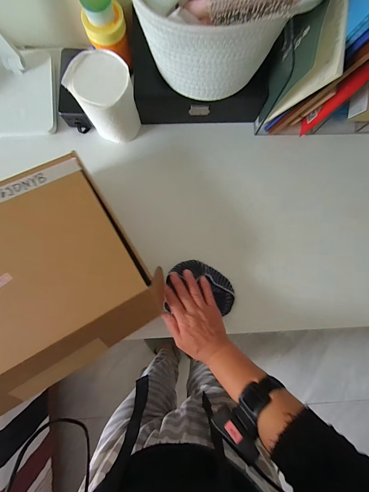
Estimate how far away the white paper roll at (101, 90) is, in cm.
45.2
